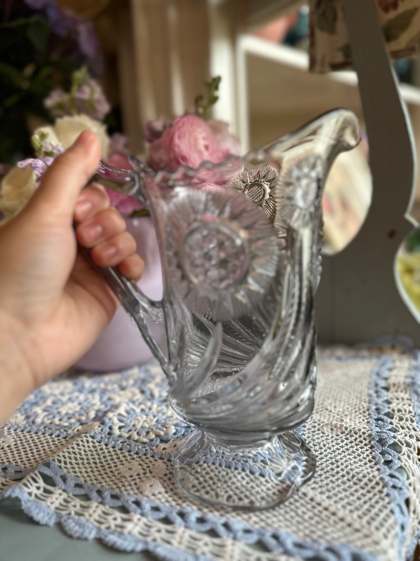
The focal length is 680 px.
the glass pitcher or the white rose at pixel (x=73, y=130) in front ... The glass pitcher.
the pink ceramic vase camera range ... 53.0 centimetres.
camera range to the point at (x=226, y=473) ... 37.7 centimetres.
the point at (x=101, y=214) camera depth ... 37.4 centimetres.
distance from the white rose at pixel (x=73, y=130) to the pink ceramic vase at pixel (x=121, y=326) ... 15.4 centimetres.
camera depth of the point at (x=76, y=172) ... 35.1 centimetres.
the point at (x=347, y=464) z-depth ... 38.5 centimetres.
